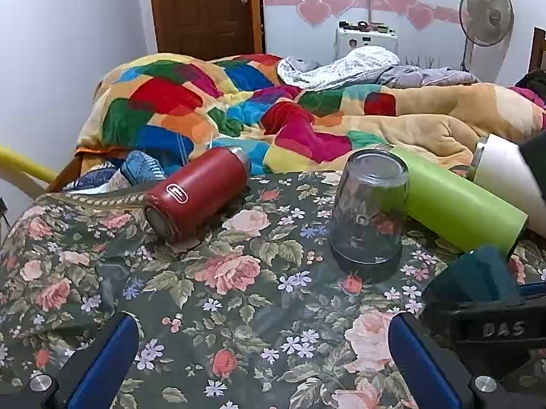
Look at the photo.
Query: Assuming identical actual sizes, which would cover more pixels: the white bottle at pixel (515, 183) or the teal cup?
A. the white bottle
B. the teal cup
Result: B
Query: Comparing closeness to the camera, which of these claims is accurate: the white bottle at pixel (515, 183) is nearer or the teal cup is nearer?
A. the white bottle is nearer
B. the teal cup is nearer
Result: B
Query: Would it be a mistake to describe the red bottle at pixel (200, 193) as being to the left of the green bottle at pixel (457, 204) in this photo?
A. no
B. yes
Result: A
Query: Seen from the reverse side of a transparent slide of this photo, which side of the green bottle at pixel (457, 204) is the red bottle at pixel (200, 193) on: right or left?
A. right
B. left
Result: A
Query: If a horizontal line sweeps down the photo from its top edge, which would it touch first, the red bottle at pixel (200, 193) or the teal cup?
A. the teal cup
B. the red bottle
Result: B
